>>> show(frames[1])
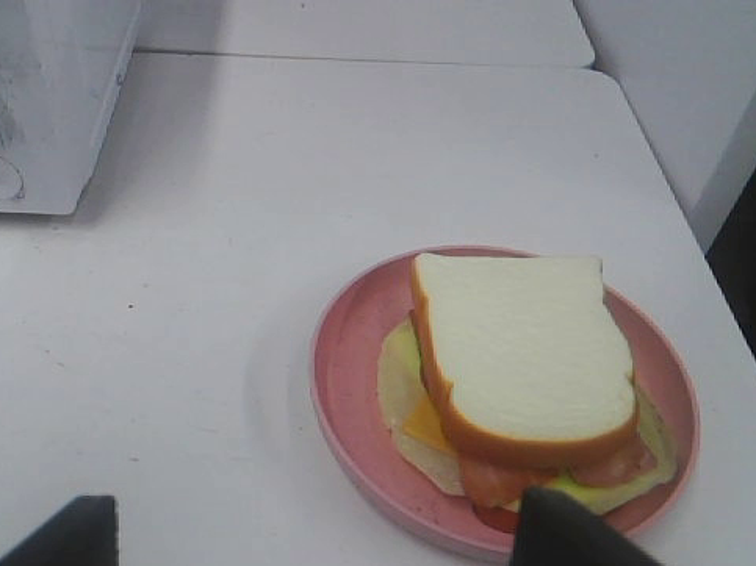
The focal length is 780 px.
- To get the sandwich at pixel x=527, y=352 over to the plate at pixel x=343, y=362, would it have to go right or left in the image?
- Left.
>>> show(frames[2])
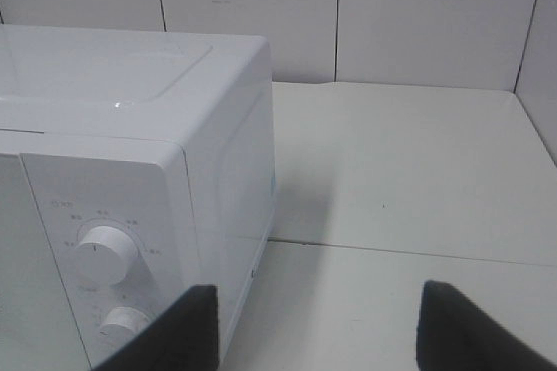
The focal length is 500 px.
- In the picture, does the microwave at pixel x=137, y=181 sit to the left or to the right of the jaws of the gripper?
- Left.
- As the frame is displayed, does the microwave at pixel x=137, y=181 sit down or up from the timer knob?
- Up.
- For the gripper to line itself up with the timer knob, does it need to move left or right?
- Left.
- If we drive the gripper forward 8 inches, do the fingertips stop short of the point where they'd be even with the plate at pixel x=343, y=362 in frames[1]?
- Yes.
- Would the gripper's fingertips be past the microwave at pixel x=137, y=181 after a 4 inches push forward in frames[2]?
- No.
